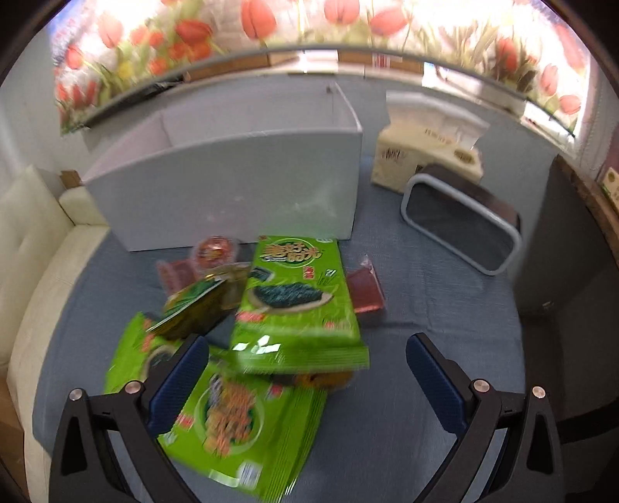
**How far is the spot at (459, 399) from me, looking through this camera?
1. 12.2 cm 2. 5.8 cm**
2. 5.8 cm

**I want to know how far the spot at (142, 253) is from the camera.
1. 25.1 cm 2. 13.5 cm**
1. 25.1 cm

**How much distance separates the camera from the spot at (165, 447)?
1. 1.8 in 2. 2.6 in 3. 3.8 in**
3. 3.8 in

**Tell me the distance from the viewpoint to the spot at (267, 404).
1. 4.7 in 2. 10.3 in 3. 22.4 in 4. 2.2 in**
1. 4.7 in

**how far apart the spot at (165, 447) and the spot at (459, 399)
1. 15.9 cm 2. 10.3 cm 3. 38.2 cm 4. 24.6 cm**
1. 15.9 cm

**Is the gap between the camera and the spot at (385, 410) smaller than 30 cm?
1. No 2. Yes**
2. Yes

